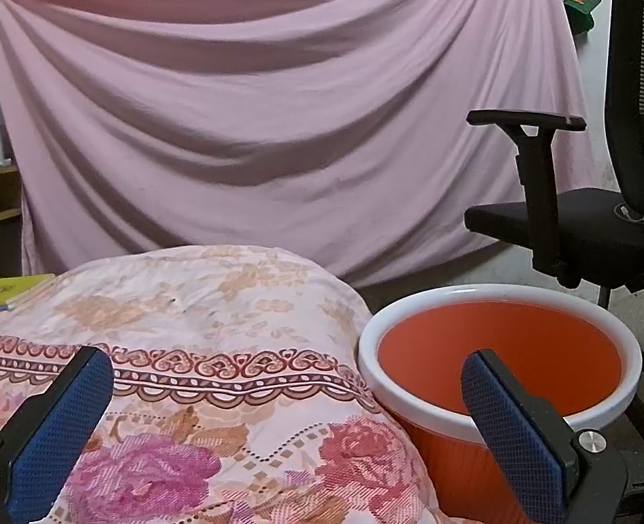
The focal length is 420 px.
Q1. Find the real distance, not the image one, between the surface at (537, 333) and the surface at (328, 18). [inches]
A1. 40in.

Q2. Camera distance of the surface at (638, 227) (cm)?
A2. 60cm.

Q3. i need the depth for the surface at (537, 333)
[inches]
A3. 18in.

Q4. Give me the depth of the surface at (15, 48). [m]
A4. 0.91m.

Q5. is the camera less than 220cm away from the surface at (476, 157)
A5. Yes.

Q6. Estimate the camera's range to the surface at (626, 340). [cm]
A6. 32cm.

